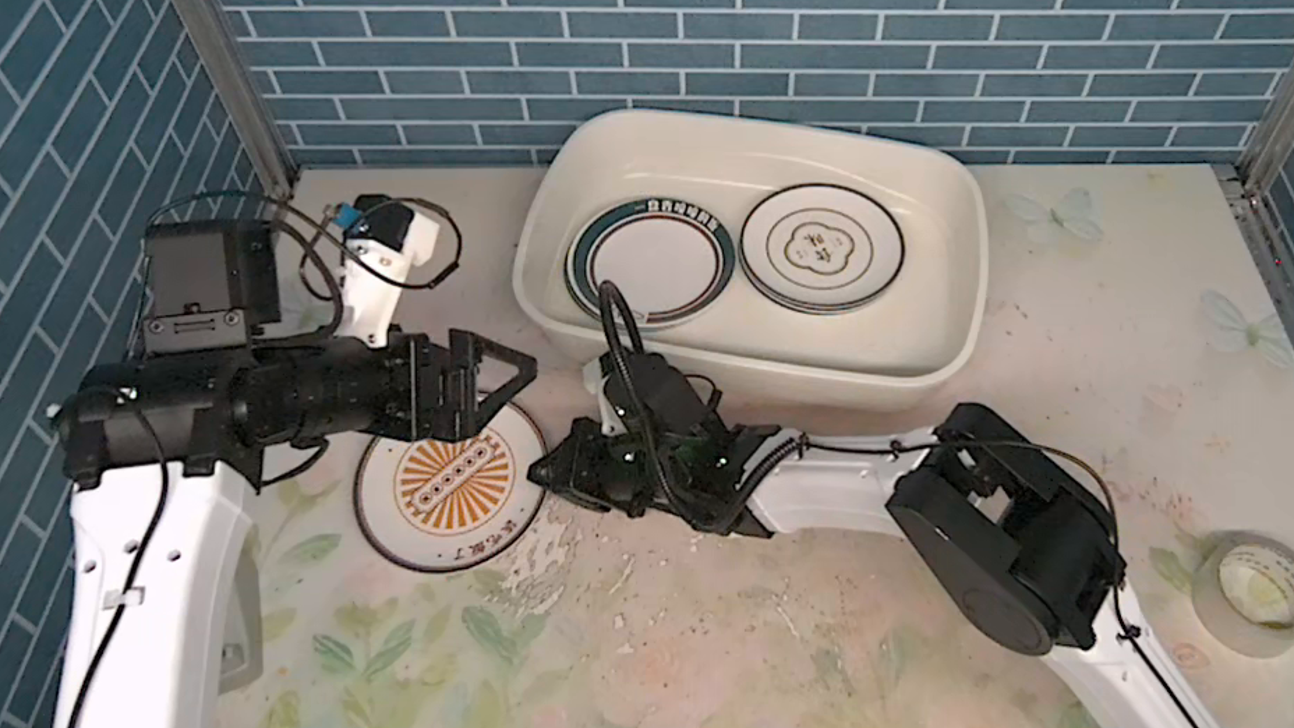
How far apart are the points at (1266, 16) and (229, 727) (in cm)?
121.3
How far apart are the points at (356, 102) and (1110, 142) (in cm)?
90.7
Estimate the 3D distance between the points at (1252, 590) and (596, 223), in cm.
73.6
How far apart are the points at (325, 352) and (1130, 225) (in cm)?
94.2
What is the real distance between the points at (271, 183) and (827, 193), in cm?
67.3
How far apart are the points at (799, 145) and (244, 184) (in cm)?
65.8
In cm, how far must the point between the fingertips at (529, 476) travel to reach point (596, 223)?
30.6
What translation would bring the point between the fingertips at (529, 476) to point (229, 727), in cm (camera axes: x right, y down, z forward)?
-21.9, 17.8, -12.4
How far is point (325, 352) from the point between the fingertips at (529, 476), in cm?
39.2
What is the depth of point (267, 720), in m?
0.837
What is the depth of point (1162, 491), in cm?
97.4
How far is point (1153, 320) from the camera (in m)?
1.103
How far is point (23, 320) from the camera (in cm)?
82.1
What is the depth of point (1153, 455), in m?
1.004
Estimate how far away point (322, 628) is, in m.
0.886
